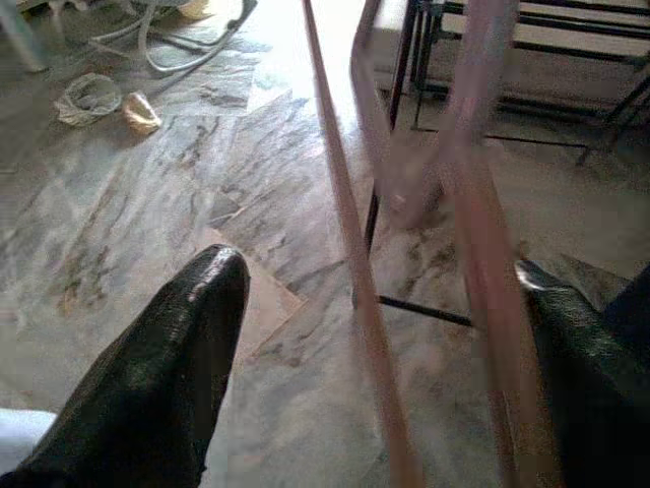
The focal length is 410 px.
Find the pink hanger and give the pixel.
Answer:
[356, 275]

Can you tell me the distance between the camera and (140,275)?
89.0 centimetres

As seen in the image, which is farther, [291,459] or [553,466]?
[291,459]

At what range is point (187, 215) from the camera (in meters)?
0.991

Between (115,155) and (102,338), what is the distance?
0.547 metres

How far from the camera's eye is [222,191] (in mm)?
1038

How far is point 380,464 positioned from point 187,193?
74.3cm

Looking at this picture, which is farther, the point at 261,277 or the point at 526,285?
the point at 261,277

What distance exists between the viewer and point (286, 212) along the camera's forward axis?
99.6 cm

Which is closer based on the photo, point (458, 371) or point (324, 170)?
point (458, 371)

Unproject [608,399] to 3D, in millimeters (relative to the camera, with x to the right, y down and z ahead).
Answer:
(41, 23, 60)

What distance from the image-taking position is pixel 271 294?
86.0cm

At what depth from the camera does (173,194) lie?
1.030 m

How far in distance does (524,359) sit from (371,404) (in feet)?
2.324

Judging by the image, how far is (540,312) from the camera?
7.3cm

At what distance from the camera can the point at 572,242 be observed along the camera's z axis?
3.058ft

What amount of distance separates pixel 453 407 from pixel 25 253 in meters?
0.959

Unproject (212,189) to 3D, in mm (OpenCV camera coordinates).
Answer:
(-286, -127, 1043)
